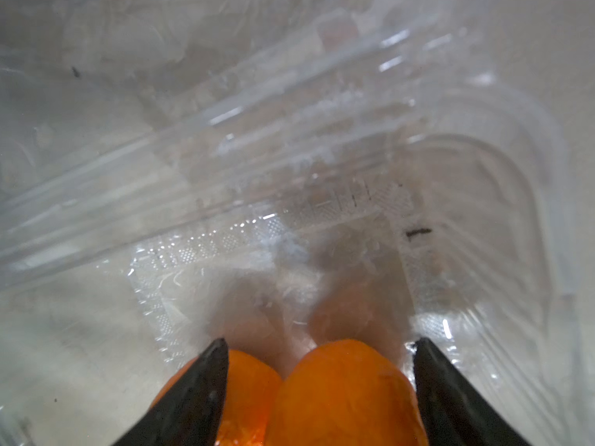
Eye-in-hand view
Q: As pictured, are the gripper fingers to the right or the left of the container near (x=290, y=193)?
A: right
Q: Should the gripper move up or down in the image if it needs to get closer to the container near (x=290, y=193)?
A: up
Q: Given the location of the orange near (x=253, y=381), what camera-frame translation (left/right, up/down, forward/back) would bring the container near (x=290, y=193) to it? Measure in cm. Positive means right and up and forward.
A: -1.4, -7.1, -0.3
